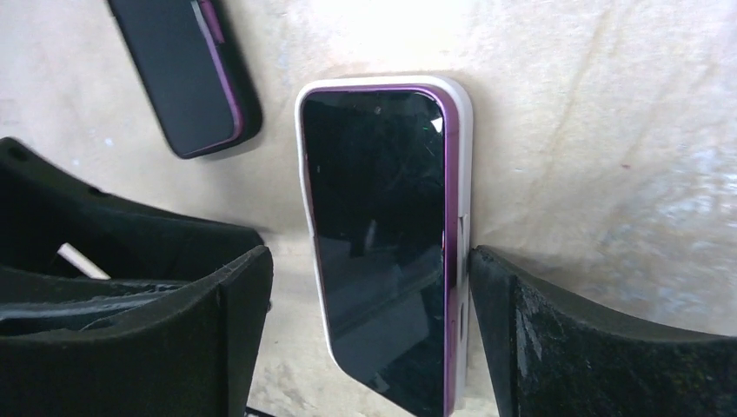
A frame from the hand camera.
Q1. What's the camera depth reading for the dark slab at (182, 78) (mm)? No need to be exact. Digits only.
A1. 187

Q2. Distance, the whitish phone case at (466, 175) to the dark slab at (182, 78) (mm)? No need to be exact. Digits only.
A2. 149

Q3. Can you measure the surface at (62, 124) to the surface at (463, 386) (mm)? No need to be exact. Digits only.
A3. 357

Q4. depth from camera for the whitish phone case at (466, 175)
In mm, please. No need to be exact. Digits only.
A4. 132

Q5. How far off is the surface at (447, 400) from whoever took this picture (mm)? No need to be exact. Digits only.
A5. 161

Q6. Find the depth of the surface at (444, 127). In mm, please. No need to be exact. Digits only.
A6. 120

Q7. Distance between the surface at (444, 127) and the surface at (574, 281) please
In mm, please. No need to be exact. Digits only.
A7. 73

